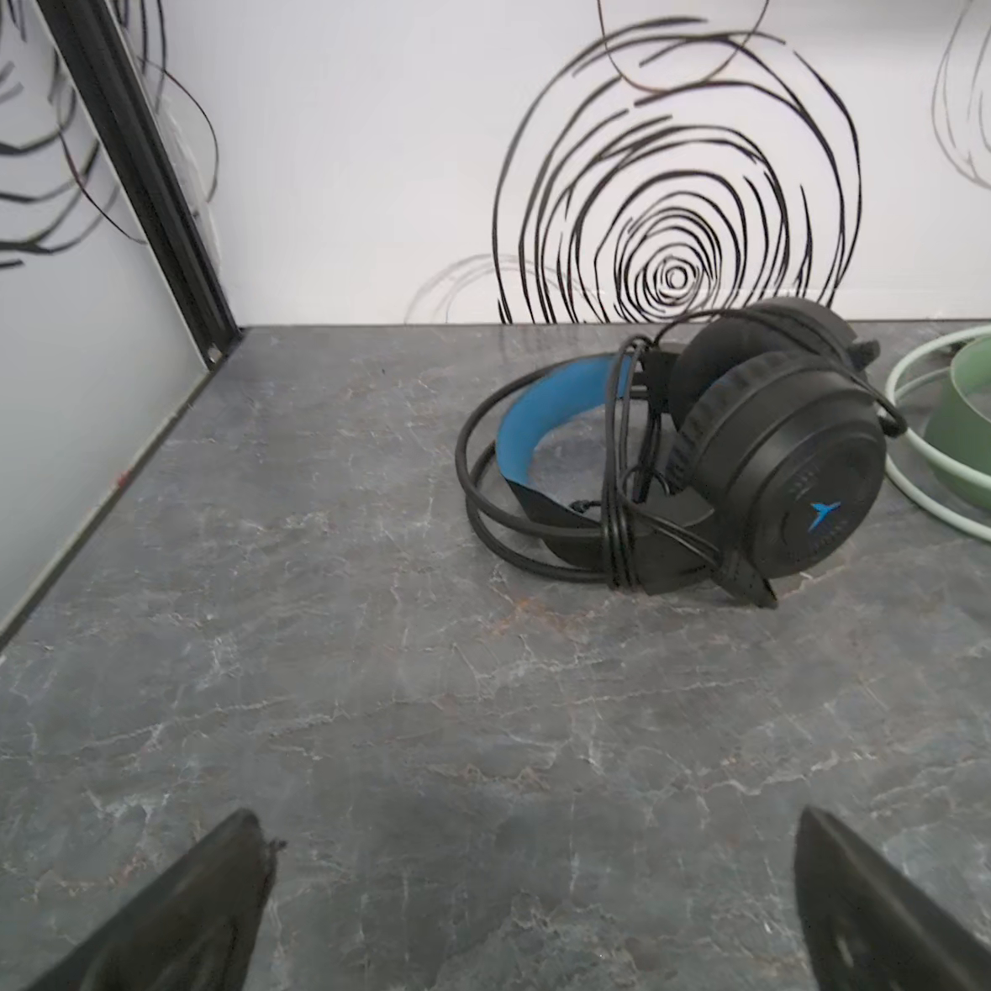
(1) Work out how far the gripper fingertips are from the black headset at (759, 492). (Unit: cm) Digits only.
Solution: 18.2
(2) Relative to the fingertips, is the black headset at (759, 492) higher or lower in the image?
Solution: higher
